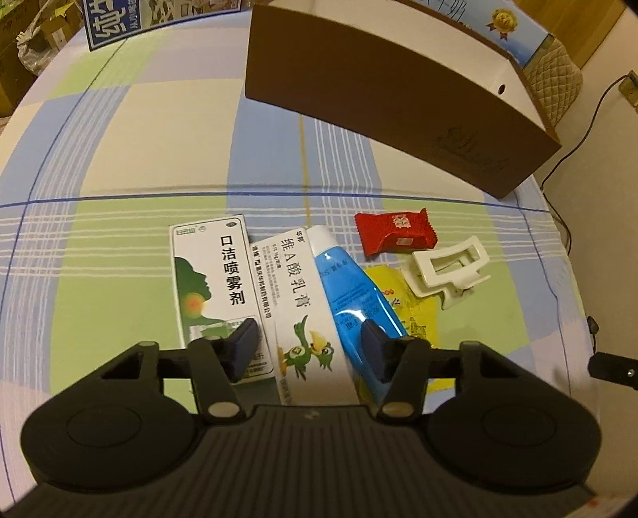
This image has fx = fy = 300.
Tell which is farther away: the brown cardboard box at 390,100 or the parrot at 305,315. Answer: the brown cardboard box
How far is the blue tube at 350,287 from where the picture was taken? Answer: about 207 millimetres
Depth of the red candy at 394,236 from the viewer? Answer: about 235 millimetres
